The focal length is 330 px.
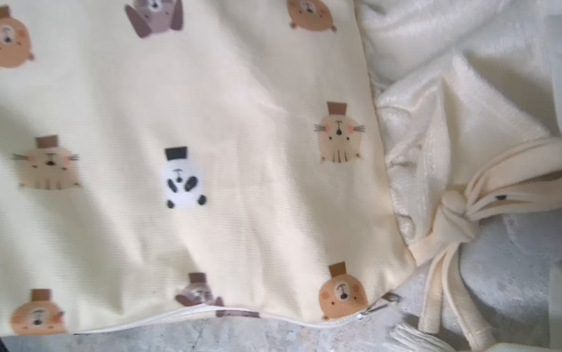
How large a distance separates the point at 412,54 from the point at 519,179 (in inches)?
3.24

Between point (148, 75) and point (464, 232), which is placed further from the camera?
point (148, 75)

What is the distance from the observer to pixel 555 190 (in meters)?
0.139

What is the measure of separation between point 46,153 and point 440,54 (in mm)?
228

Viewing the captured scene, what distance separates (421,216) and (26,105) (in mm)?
231

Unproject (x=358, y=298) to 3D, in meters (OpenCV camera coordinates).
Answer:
(0.041, 0.059, 0.165)

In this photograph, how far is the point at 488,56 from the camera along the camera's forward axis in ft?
0.529

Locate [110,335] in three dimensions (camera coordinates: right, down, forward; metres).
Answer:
(-0.168, 0.149, 0.346)

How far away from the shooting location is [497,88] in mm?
155

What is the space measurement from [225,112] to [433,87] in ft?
0.369

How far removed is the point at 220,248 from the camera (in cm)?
18.7

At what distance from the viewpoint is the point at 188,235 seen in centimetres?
19.3

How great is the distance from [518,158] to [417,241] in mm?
62

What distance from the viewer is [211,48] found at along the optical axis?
18.6cm

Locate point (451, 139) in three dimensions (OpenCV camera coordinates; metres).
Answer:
(0.089, -0.018, 0.165)

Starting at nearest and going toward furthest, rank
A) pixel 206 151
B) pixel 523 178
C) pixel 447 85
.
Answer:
pixel 523 178, pixel 447 85, pixel 206 151

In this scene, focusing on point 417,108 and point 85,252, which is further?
point 85,252

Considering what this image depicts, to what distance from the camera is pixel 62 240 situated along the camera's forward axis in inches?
7.95

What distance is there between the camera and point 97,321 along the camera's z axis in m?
0.199

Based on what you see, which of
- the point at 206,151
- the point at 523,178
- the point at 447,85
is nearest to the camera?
the point at 523,178

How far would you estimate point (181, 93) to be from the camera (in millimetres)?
193

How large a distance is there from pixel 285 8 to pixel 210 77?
54 millimetres

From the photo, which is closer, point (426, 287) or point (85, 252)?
point (426, 287)
